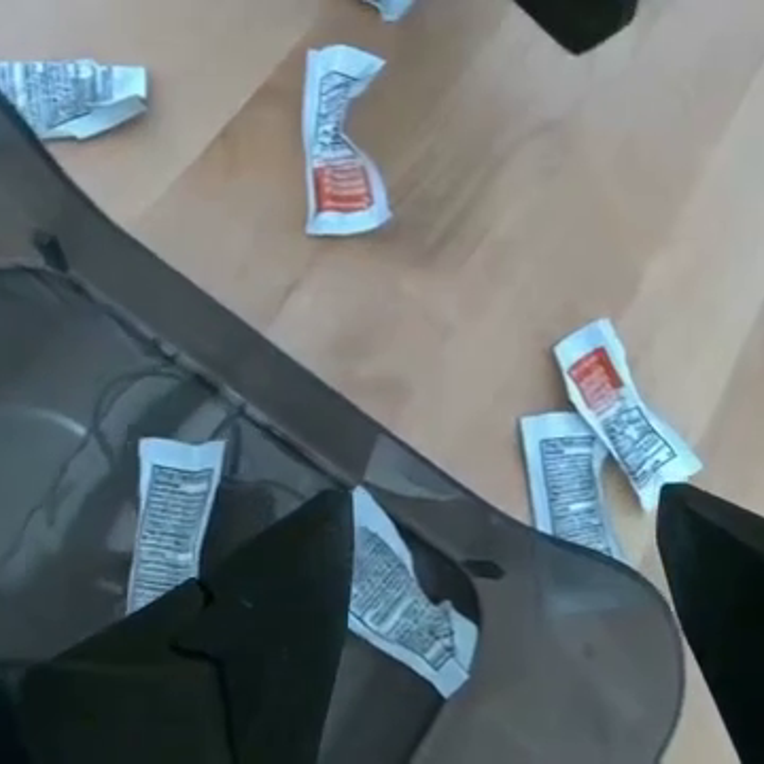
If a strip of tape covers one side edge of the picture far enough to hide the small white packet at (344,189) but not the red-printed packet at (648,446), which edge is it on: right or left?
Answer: left
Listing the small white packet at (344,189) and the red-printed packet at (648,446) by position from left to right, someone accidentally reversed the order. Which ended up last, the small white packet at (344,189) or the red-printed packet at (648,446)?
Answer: the small white packet
